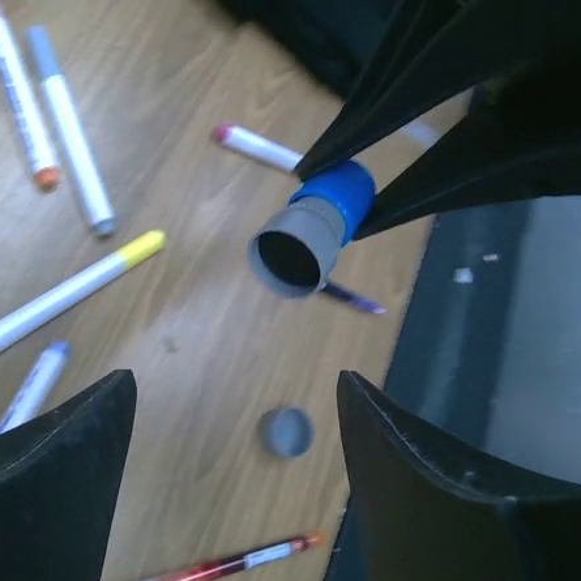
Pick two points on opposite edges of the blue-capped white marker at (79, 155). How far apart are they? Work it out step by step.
Real span: about 12.5 cm
Endpoints: (32, 27), (108, 234)
Apparent span = sqrt((108 - 32)^2 + (234 - 27)^2) = 221 px
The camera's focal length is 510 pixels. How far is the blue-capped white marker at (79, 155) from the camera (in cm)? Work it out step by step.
Distance = focal length * real span / apparent span = 510 * 12.5 / 221 = 28.8 cm
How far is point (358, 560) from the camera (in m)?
0.351
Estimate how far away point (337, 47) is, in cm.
39.3
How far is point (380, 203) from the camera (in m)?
0.202
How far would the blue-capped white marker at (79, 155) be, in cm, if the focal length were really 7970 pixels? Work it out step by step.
Distance = focal length * real span / apparent span = 7970 * 12.5 / 221 = 450.8 cm
